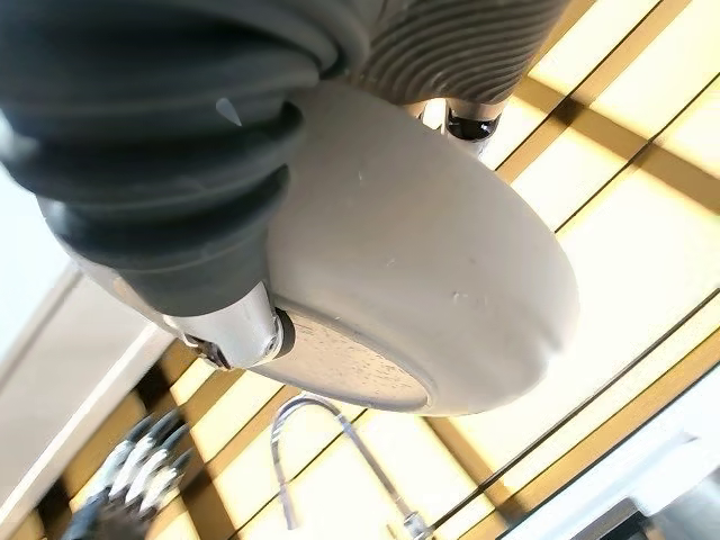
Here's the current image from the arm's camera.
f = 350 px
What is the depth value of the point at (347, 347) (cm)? 15.6
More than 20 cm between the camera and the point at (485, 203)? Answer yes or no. No
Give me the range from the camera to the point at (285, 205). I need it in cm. 8.9
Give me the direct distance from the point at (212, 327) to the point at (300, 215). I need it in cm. 3.8
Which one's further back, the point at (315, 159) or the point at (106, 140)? point at (315, 159)
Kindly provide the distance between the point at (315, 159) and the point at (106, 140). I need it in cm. 4.4
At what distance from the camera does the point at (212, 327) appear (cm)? 9.5
